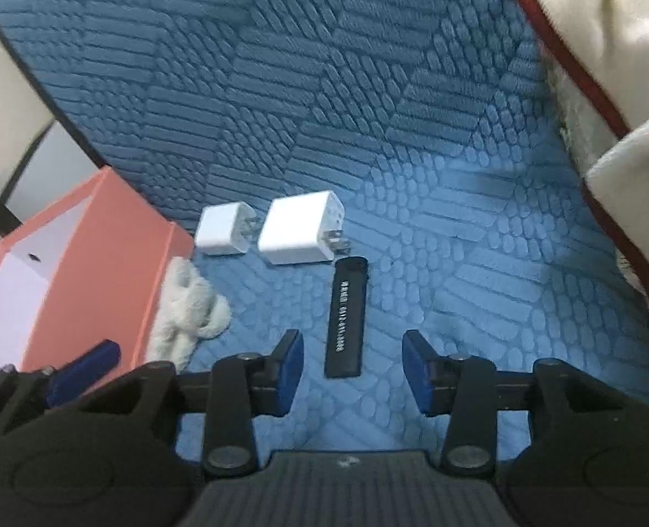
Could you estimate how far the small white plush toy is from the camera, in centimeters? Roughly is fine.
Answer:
approximately 29 cm
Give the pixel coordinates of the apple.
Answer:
not in frame
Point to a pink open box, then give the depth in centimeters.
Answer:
(97, 260), 28 cm
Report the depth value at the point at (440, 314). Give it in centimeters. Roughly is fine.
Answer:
approximately 23 cm
